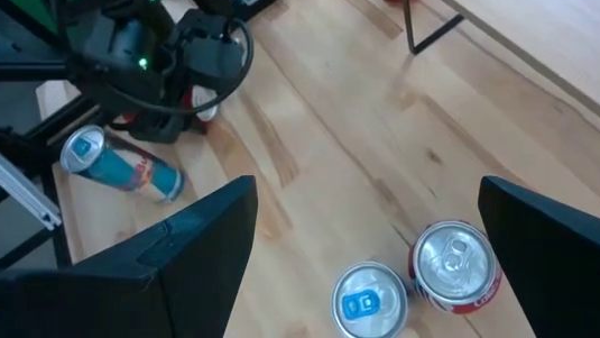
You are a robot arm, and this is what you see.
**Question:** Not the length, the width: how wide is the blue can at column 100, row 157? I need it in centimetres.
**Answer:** 5.0cm.

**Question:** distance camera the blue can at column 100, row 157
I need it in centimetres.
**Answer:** 37.0cm.

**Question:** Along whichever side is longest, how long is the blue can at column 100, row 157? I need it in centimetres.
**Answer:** 13.8cm.

